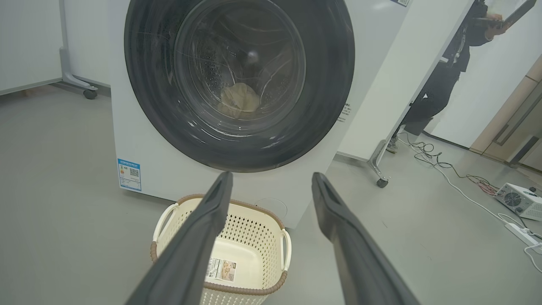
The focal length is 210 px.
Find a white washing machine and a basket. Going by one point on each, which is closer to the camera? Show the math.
White washing machine: at (215, 52), depth ≈ 46.8 cm
Basket: at (249, 242), depth ≈ 58.3 cm
Depths: 46.8 < 58.3
Closer to the camera: white washing machine
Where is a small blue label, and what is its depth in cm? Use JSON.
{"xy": [128, 167], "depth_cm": 57.6}
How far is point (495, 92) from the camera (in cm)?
262.4
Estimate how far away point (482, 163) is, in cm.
256.7
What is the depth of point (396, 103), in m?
1.136
